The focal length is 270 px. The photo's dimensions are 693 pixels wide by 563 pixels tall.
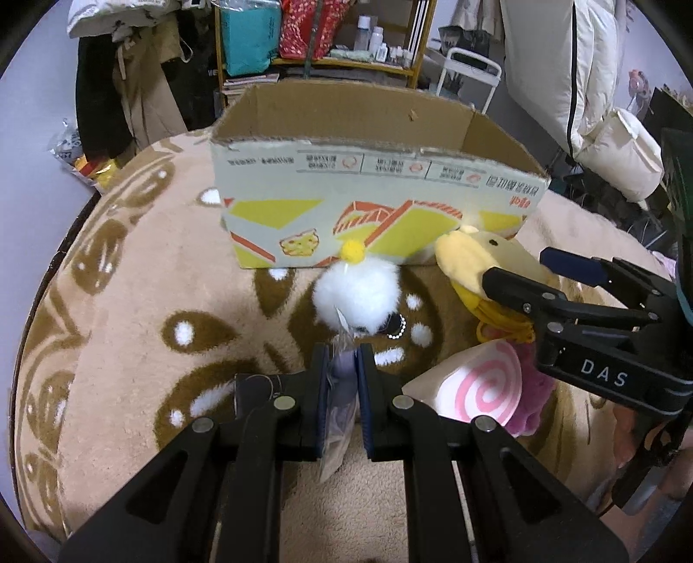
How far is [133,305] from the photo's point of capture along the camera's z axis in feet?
0.59

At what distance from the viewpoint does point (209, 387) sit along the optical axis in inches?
6.17

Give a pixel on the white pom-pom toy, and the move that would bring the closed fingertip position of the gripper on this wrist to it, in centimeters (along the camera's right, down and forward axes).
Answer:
(355,295), offset (0.8, -2.7, 2.9)

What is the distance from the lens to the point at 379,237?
19.1 cm

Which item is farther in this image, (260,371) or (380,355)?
(380,355)

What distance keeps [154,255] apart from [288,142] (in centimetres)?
17.9

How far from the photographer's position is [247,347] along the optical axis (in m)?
0.17

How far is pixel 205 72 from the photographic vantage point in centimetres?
65.4

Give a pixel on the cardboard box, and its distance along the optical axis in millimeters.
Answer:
(377, 204), 162 millimeters

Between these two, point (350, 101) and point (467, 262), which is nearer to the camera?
point (467, 262)

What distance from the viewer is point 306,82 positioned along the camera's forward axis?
7.79 inches

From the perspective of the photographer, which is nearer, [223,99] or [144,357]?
[144,357]

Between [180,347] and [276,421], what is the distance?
142 millimetres

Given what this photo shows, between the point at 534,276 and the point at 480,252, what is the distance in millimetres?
40

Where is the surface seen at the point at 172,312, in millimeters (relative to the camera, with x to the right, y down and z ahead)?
(-134, 23, 179)

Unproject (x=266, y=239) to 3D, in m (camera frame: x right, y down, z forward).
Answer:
(-0.053, -0.030, 0.177)

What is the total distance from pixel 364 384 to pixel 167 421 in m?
0.15

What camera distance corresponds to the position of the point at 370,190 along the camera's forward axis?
153 mm

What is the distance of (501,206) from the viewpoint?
172mm
